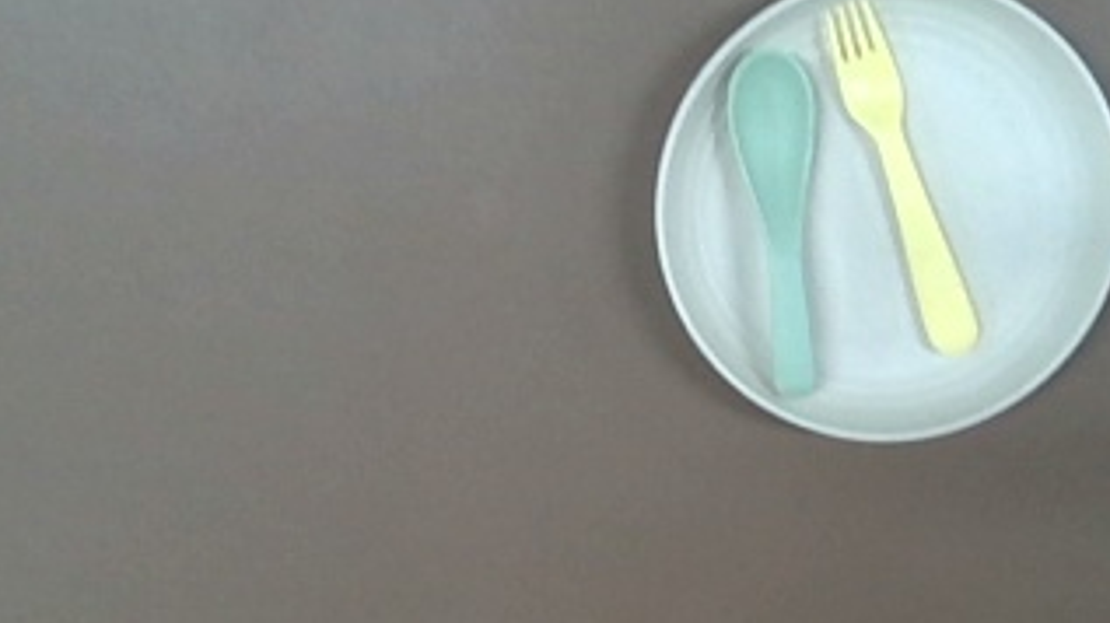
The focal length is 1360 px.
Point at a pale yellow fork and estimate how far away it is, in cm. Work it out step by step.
Location: (873, 96)
Endpoints: (844, 4), (960, 353)
Apparent size = √((960 − 844)² + (353 − 4)²) = 368 px
Actual size ≈ 15.2 cm
Distance = focal length × actual size / apparent size = 1360 × 15.2 / 368 = 56.2 cm
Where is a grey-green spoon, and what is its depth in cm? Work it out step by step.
Location: (772, 92)
Endpoints: (771, 54), (775, 389)
Apparent size = √((775 − 771)² + (389 − 54)²) = 335 px
Actual size ≈ 13.8 cm
Distance = focal length × actual size / apparent size = 1360 × 13.8 / 335 = 56.0 cm
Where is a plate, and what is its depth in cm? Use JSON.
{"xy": [1013, 131], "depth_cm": 55.8}
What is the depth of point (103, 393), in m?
0.591
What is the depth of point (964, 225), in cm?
56.8
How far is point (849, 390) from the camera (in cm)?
57.9
